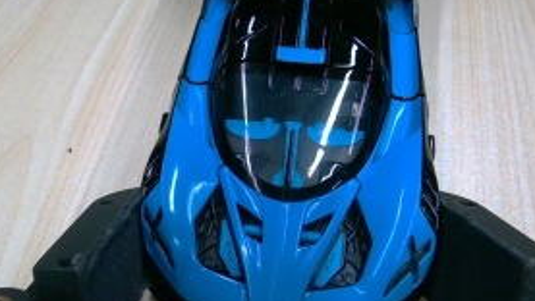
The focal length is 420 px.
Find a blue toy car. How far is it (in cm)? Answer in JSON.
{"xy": [290, 203], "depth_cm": 8.4}
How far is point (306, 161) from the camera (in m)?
0.087
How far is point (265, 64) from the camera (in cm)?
9.2
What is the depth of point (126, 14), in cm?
15.9
